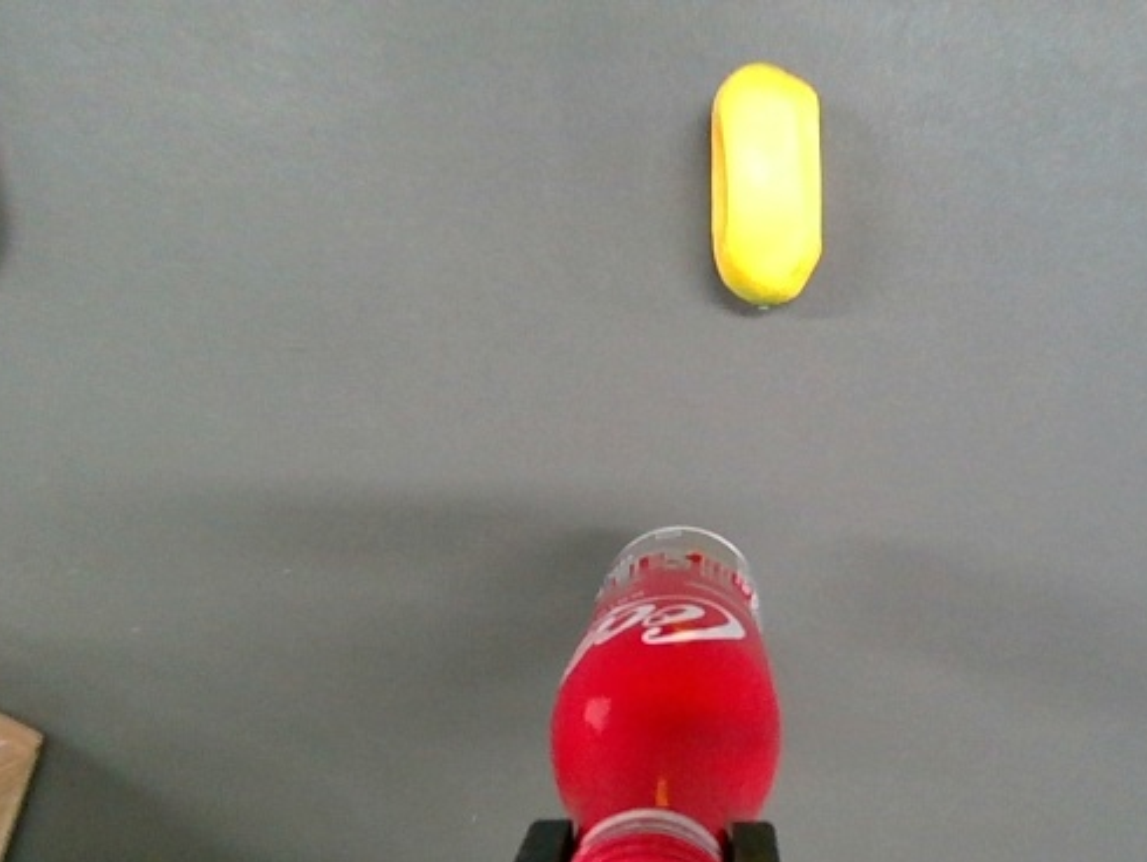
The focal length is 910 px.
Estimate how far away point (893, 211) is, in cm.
36.3
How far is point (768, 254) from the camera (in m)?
0.331
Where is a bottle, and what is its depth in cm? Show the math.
Pixel: (668, 708)
Endpoints: (558, 785), (771, 785)
Apparent span = 771 - 558 = 213 px
Physical span ≈ 4.3 cm
Distance = focal length * physical span / apparent span = 910 * 4.3 / 213 = 18.4 cm
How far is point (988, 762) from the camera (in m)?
0.441
